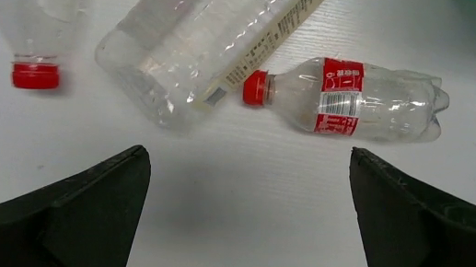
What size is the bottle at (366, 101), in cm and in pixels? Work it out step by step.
Real size ≈ 17.0 cm
Opposite edges: (245, 84), (438, 112)
Size in pixels = sqrt((438 - 245)^2 + (112 - 84)^2) = 195 px
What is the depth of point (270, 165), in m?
0.331
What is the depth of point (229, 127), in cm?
32.4
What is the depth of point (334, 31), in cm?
32.2
